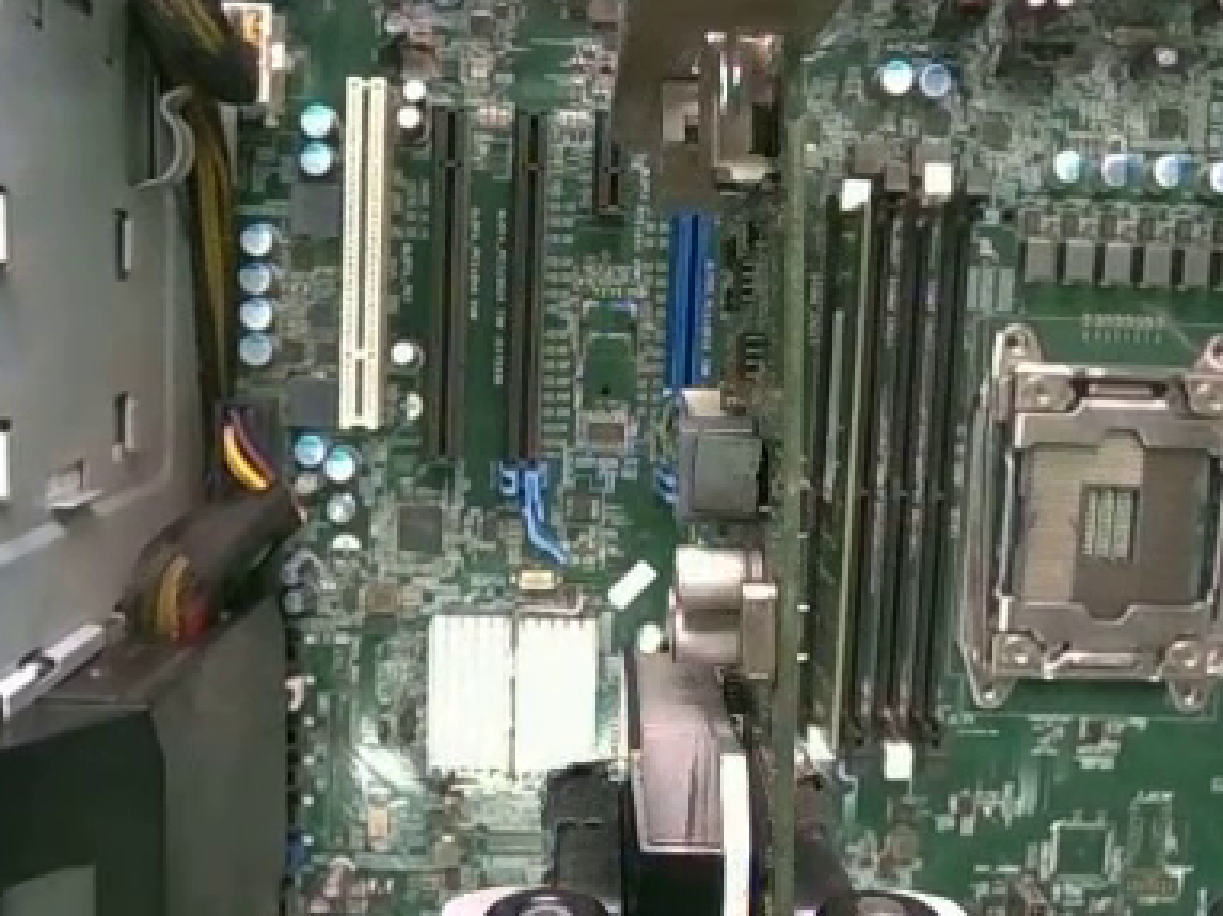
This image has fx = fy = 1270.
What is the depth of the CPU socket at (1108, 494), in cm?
34.0
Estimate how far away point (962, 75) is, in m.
0.321
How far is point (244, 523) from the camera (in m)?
0.268
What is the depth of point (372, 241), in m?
0.309
